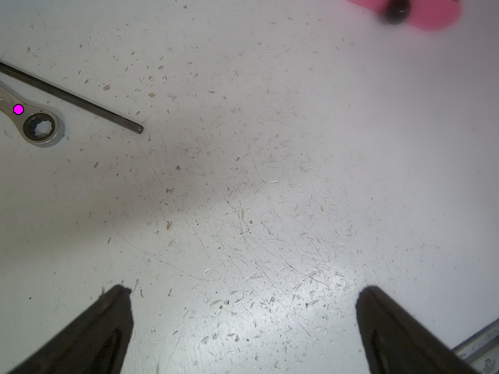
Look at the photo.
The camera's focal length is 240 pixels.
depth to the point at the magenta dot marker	0.22 metres
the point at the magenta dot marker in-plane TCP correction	Left by 0.21 metres, then up by 0.03 metres
